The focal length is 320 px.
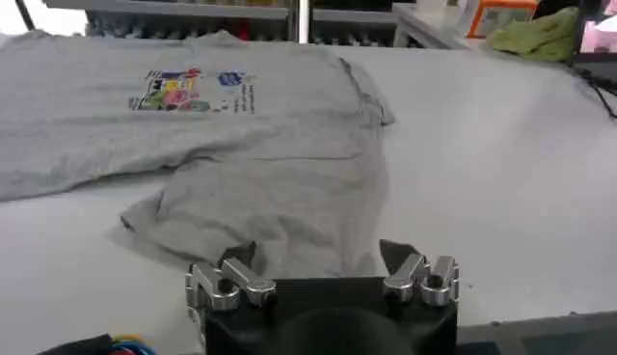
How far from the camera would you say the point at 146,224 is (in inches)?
9.06

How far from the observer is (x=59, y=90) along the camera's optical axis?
380mm

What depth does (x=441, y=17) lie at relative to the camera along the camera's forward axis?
3.151 ft

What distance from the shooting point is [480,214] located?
27.6cm

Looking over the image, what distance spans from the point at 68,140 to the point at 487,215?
1.289 feet

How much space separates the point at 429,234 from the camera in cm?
25.2

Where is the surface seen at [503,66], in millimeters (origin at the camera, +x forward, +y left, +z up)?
(624, -378, 231)

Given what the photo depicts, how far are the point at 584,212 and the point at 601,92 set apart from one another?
1.301 ft

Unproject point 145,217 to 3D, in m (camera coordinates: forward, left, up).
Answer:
(0.234, 0.123, -0.025)

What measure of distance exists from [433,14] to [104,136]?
3.303ft

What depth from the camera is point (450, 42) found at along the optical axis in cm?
78.9

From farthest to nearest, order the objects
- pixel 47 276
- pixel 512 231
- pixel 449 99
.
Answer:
pixel 449 99 > pixel 512 231 > pixel 47 276

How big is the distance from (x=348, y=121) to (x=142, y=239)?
0.255 m

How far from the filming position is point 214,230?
23.2cm

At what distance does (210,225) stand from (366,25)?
1536 millimetres

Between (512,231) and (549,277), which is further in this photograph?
(512,231)

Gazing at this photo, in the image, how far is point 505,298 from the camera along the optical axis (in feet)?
0.695

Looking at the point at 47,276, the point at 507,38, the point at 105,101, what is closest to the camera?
the point at 47,276

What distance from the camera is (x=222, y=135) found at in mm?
320

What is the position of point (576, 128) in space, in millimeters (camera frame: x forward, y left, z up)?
(429, -360, 74)

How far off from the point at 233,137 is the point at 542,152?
35.1cm

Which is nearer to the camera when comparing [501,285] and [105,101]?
[501,285]

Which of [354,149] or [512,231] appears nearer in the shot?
[512,231]
